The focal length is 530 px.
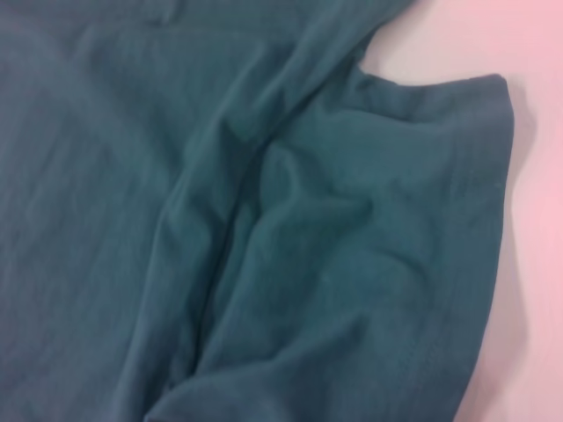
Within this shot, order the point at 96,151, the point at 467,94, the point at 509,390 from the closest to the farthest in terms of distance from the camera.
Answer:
the point at 509,390 → the point at 467,94 → the point at 96,151

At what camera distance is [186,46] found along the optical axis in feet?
0.870

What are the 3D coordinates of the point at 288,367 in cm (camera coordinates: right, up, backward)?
(0.0, -5.8, -20.0)

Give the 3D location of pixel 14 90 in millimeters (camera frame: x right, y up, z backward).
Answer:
(-144, 64, -285)

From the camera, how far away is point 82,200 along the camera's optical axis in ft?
0.828

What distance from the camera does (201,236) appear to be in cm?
22.7

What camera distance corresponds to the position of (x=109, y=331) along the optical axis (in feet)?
0.753

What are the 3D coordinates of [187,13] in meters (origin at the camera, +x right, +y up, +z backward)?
(-0.050, 0.101, -0.273)

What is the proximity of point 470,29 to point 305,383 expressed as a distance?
16.6cm

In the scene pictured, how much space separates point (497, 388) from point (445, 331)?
25 millimetres

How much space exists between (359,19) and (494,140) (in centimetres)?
8.4

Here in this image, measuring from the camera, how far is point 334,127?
23.2 cm

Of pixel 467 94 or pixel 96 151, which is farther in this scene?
pixel 96 151

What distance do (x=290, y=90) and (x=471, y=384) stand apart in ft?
0.463

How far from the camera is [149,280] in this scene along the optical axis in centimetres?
22.6

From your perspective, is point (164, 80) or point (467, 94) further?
point (164, 80)

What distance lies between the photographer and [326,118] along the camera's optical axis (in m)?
0.234

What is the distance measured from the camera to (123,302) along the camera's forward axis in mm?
233

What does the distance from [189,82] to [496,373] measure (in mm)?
183

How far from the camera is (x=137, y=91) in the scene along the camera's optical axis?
0.863ft

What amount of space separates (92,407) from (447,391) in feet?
0.460

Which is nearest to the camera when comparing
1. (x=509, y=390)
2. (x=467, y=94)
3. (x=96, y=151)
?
(x=509, y=390)
